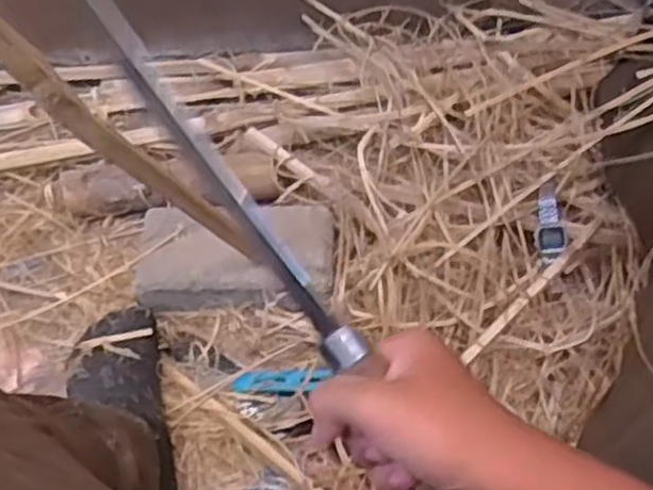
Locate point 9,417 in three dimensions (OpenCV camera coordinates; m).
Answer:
(-0.158, 0.086, 0.402)

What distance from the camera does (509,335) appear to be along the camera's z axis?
0.77 m

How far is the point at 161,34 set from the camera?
1020 millimetres

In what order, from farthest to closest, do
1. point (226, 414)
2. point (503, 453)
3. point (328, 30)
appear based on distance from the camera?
1. point (328, 30)
2. point (226, 414)
3. point (503, 453)

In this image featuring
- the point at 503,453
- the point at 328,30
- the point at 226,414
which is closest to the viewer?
the point at 503,453

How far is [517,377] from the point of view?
78.5 cm

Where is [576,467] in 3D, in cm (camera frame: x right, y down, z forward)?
(11.7, 10.3, 36.3)

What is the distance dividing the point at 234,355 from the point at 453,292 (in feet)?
0.78

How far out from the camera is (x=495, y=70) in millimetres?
860

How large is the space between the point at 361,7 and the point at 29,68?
0.59 meters

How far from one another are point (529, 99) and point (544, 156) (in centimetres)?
7.1

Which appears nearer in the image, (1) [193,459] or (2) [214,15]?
(1) [193,459]

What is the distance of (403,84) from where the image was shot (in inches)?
34.92

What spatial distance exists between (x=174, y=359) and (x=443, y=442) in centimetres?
53.4

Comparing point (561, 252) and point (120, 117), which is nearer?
point (561, 252)

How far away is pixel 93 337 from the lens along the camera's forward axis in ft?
2.69

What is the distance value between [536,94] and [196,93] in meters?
0.42

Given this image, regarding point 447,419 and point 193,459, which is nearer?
point 447,419

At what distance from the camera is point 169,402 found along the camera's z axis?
2.657 feet

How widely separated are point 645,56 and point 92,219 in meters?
0.64

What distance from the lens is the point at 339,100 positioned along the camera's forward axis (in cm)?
94.3

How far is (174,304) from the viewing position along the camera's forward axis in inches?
33.32

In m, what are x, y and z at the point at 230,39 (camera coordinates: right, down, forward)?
(-0.120, -0.258, 0.998)
